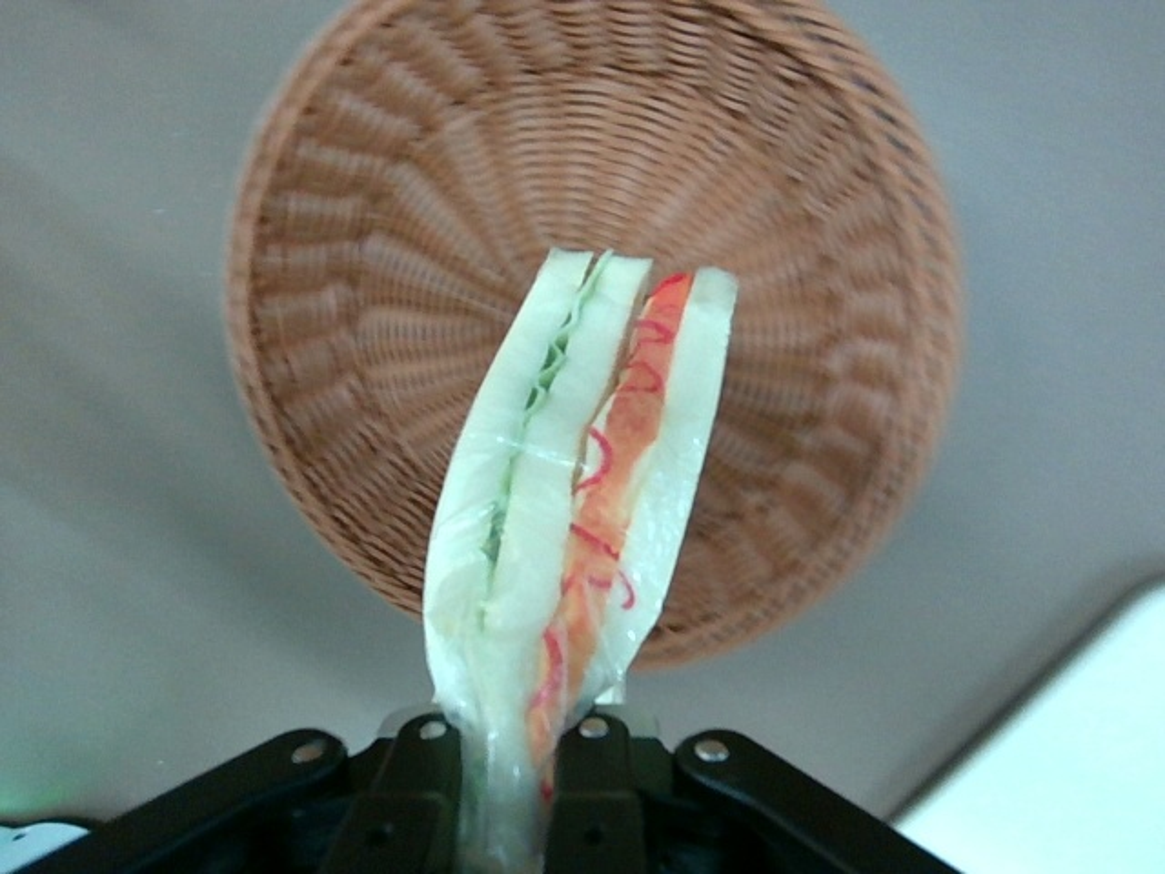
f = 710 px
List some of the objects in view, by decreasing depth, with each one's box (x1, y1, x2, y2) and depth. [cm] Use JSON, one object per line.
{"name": "white flat panel", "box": [899, 588, 1165, 874], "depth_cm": 35.1}
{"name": "brown wicker basket", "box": [229, 0, 961, 666], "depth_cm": 31.1}

